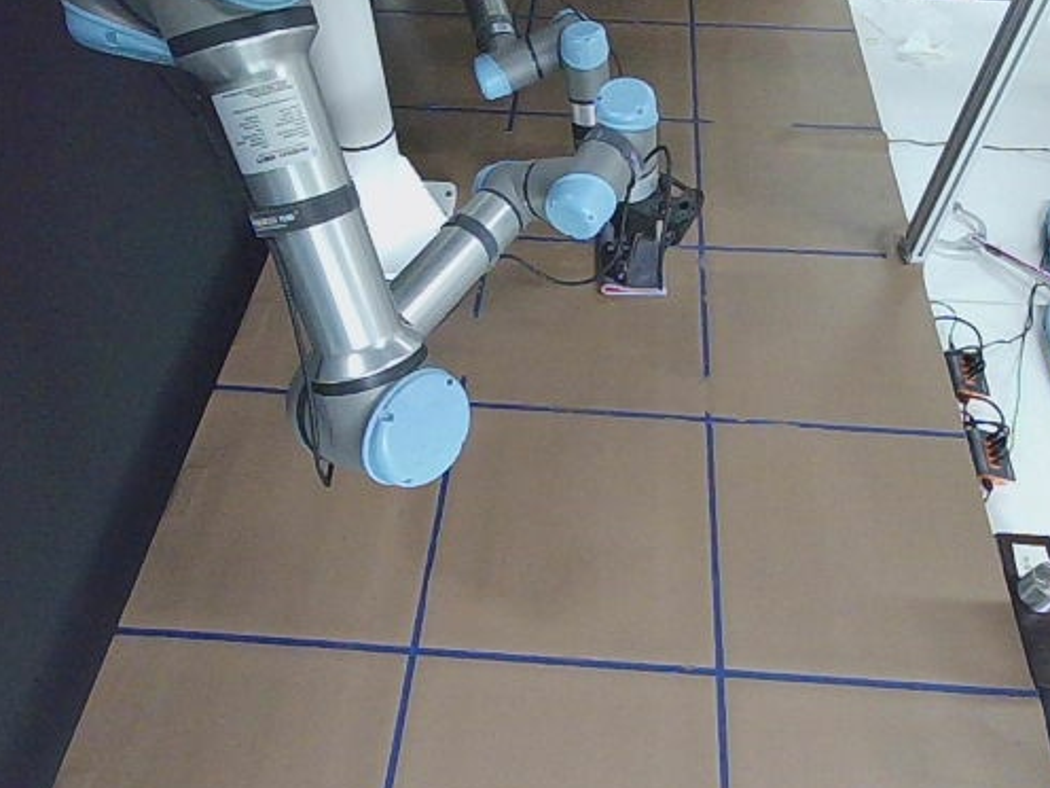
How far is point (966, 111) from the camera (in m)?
1.215
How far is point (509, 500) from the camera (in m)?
1.150
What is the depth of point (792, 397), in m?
1.262
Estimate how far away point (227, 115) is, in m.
0.617
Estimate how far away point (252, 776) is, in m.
0.935
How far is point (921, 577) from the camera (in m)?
1.082
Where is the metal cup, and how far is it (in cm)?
(1042, 587), 107.8 cm
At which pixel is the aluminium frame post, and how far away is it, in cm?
(983, 115), 118.6 cm
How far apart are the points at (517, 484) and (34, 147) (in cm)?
73.0
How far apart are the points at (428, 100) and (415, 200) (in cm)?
45.1
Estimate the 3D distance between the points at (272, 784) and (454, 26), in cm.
170.6
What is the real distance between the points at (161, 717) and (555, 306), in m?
0.855
